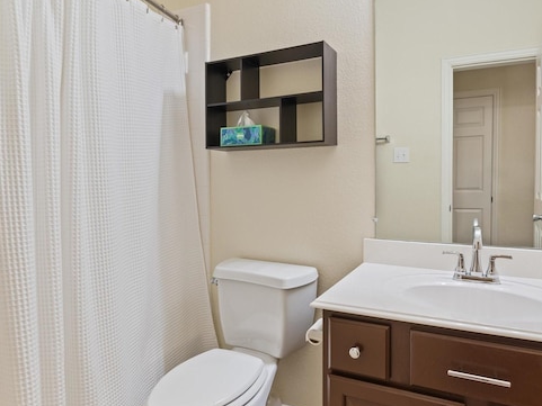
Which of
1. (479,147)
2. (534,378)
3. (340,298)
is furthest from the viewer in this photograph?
(479,147)

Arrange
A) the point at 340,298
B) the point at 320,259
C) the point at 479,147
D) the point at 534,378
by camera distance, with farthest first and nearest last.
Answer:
1. the point at 320,259
2. the point at 479,147
3. the point at 340,298
4. the point at 534,378

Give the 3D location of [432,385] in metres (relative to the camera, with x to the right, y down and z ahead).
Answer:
(0.42, 0.47, 0.91)

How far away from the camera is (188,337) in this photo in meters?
1.85

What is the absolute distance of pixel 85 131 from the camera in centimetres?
140

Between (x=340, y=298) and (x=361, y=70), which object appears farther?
(x=361, y=70)

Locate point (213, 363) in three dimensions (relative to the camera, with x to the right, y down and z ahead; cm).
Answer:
(-22, 63, 145)

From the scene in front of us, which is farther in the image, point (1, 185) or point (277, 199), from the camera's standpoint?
point (277, 199)

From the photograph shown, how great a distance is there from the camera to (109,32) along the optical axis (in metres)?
1.51

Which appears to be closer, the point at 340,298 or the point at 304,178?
the point at 340,298

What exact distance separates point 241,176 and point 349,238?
63 centimetres

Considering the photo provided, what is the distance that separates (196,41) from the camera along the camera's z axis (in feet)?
6.24

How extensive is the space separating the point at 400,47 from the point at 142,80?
3.66 feet

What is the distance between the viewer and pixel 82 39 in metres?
1.39

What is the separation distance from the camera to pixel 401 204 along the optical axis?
143cm

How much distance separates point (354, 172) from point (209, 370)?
38.2 inches

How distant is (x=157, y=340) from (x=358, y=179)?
115cm

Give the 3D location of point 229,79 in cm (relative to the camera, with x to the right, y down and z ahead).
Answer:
(-20, -62, 183)

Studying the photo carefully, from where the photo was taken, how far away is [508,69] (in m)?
1.22

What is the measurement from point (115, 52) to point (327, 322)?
134 centimetres

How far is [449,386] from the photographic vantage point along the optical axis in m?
0.89

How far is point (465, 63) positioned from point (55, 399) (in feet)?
6.05

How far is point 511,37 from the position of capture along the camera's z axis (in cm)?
121
